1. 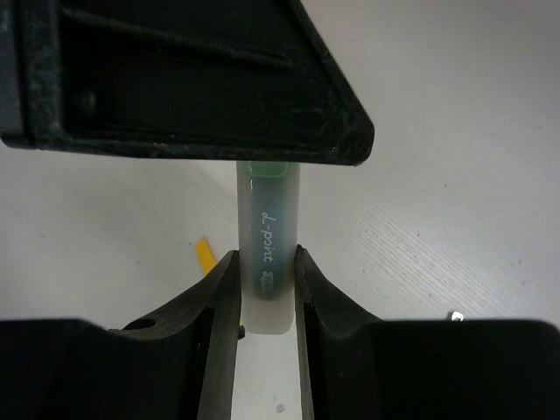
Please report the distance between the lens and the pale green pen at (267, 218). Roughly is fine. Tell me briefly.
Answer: Around 132 mm.
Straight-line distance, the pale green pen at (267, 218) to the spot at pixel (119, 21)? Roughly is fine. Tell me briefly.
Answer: roughly 81 mm
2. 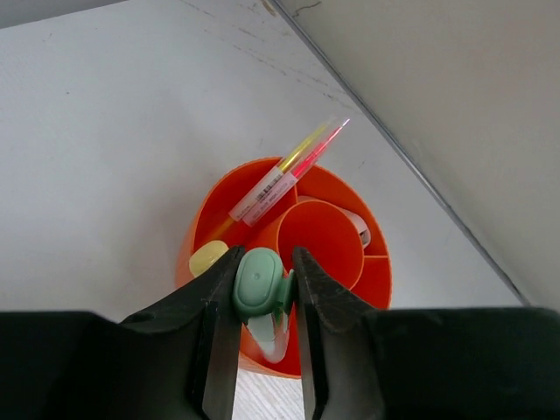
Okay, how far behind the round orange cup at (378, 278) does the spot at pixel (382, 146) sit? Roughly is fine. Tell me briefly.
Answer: About 186 mm.
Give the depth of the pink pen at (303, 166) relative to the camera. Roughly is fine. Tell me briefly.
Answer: The pink pen at (303, 166) sits about 237 mm away.
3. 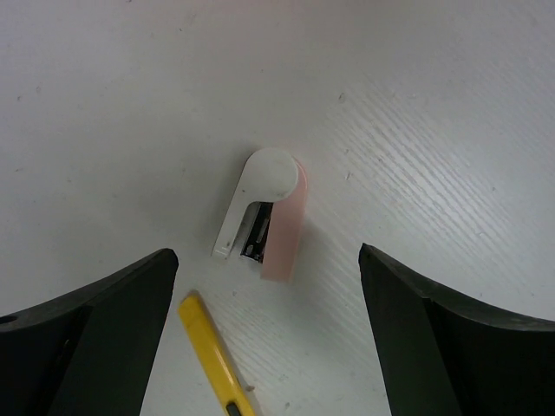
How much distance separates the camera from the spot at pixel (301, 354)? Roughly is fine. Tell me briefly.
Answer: It's about 197 mm away.
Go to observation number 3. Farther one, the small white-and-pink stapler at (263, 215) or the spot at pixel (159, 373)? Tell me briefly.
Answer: the spot at pixel (159, 373)
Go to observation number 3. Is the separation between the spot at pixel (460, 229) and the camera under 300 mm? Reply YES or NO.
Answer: YES
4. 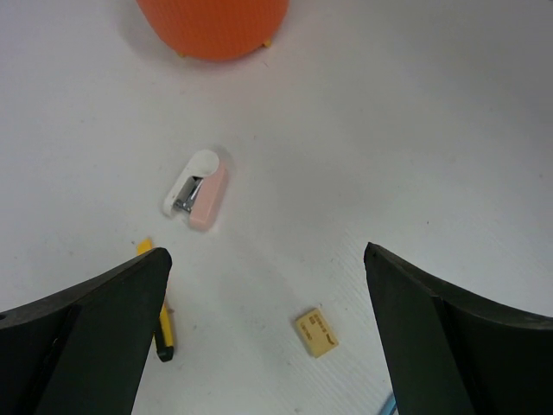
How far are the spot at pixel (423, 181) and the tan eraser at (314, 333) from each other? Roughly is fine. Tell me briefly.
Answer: Just about 166 mm.
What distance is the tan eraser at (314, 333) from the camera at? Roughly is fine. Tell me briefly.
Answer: The camera is 268 mm from the tan eraser at (314, 333).
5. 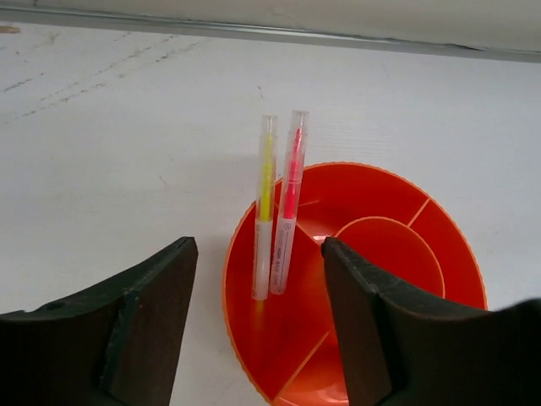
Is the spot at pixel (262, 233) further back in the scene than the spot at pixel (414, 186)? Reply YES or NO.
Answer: NO
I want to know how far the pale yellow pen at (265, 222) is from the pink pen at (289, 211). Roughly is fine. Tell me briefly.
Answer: Roughly 16 mm in a straight line.
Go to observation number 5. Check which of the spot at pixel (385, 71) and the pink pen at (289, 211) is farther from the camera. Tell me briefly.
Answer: The spot at pixel (385, 71).
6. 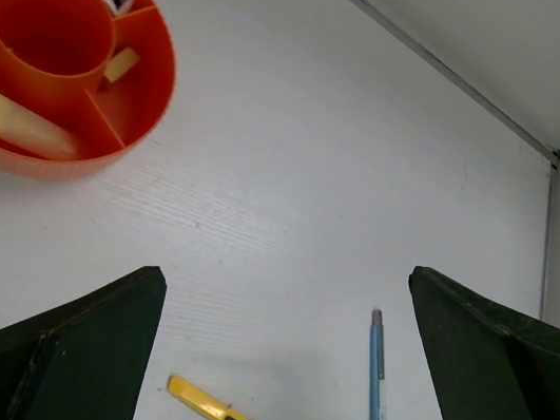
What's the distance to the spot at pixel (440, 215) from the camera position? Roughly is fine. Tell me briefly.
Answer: 578 mm.
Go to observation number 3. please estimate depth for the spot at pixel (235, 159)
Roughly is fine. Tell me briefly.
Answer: I'd say 184 mm.
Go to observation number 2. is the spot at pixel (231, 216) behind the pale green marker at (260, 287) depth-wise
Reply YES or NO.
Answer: YES
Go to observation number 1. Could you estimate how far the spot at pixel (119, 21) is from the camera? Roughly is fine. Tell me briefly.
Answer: I'd estimate 68 mm.
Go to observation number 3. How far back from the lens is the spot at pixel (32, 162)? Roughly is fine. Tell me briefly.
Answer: Somewhere near 186 mm.
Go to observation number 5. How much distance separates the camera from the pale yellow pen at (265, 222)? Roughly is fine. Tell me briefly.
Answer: The depth is 173 mm.
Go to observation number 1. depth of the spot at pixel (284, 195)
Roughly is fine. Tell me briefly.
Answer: 130 mm or so.
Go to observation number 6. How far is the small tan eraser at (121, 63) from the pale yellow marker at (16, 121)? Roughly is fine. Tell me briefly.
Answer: Approximately 95 mm.
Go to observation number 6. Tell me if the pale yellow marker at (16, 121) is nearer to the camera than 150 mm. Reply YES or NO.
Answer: NO
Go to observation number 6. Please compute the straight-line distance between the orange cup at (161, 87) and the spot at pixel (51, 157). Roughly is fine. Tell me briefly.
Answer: That's roughly 89 mm.
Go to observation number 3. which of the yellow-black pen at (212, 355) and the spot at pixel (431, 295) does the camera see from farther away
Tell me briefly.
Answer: I'd go with the yellow-black pen at (212, 355).
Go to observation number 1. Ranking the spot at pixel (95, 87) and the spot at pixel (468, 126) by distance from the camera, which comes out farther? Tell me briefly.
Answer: The spot at pixel (468, 126), by depth.
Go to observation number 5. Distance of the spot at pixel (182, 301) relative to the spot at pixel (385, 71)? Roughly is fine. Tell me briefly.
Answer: Around 342 mm.
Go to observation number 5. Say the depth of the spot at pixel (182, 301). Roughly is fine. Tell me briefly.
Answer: Estimated at 127 mm.
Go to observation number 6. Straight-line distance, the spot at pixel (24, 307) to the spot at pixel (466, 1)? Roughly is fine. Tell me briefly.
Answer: Somewhere around 588 mm.
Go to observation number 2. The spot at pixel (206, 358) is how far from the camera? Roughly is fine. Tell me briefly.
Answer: The camera is 76 mm from the spot at pixel (206, 358).
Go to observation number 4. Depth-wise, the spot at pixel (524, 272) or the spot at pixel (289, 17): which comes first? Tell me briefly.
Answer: The spot at pixel (524, 272) is closer to the camera.
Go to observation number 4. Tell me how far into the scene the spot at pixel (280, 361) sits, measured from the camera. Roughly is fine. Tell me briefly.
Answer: It's about 275 mm away.
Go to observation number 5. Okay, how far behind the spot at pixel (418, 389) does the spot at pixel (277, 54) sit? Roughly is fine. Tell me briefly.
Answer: About 285 mm.
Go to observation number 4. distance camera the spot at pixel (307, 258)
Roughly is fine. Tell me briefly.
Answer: Around 295 mm.
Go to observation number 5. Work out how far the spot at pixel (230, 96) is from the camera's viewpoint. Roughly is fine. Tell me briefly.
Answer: It's 316 mm away.
